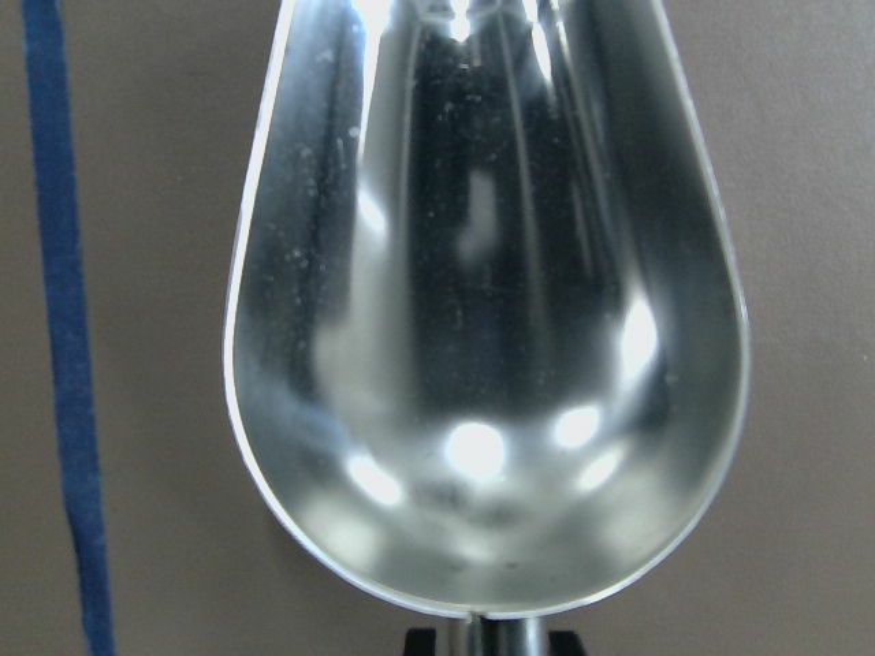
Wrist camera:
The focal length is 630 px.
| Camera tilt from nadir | 5 degrees |
